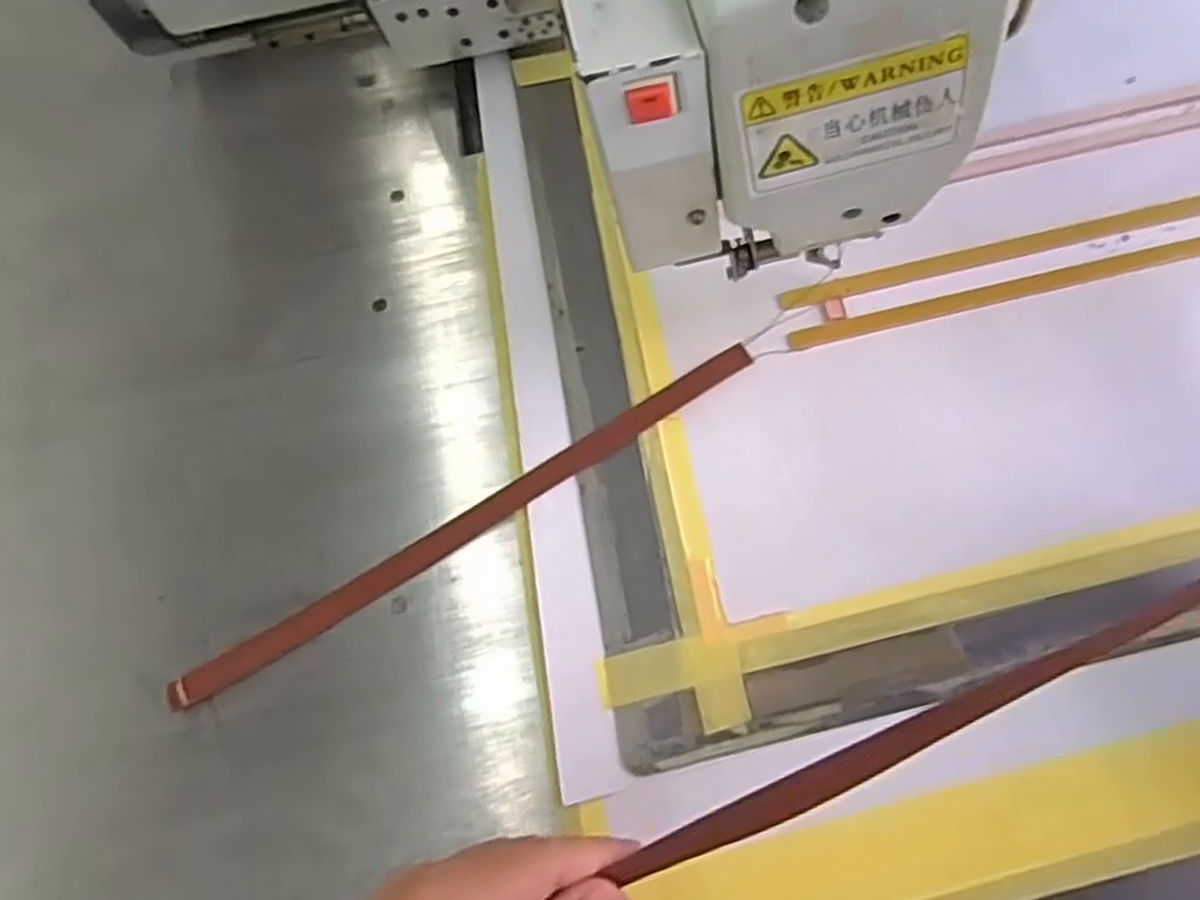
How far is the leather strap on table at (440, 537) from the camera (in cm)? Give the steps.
Opposite edges: (168, 703), (750, 357)
Physical span ~ 37.6 cm
Span in pixels = sqrt((750 - 168)**2 + (703 - 357)**2) = 677 px
Focal length ~ 850 px
Distance = focal length * physical span / span in pixels = 850 * 37.6 / 677 = 47.2 cm
